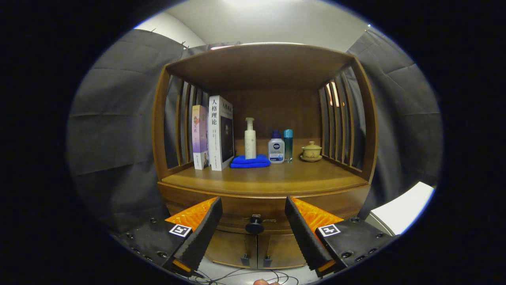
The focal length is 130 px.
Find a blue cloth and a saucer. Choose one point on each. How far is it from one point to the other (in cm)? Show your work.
Blue cloth: pixel (261, 161), depth ≈ 43.2 cm
Saucer: pixel (308, 159), depth ≈ 46.1 cm
Offset across the image ≈ 18.2 cm
Depth offset = 46.1 − 43.2 = 2.9 cm
Straight-line distance = √(offset across the image² + depth offset²) = √(18.2² + 2.9²) = 18.4 cm
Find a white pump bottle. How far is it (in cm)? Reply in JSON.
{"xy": [250, 133], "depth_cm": 48.9}
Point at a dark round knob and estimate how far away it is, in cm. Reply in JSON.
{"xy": [253, 228], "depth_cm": 18.0}
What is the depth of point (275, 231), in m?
0.228
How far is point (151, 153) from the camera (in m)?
0.668
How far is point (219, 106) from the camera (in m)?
0.381
